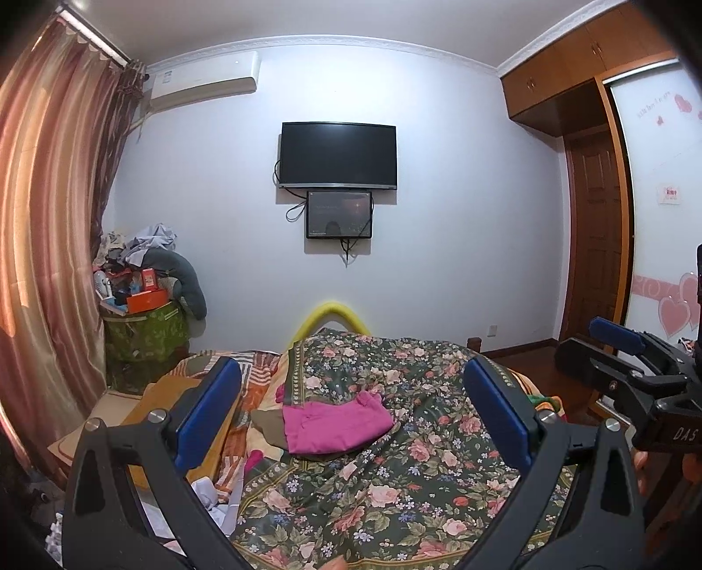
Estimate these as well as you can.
Give me the range from the camera to the floral quilt at (395, 496). Answer in a sentence.
I'd estimate 0.34 m.

Which sits in front relative to the camera, the pink pants at (334, 421) or point (211, 230)? Answer in a sentence.
The pink pants at (334, 421) are closer.

Between point (428, 69) and point (325, 422), which is further from where the shot was taken? Answer in a sentence.
It would be point (428, 69).

How much distance lies between the floral quilt at (395, 496) and the pink pants at (334, 421), point to point? Tell me briefly.
Around 0.29 m, point to point.

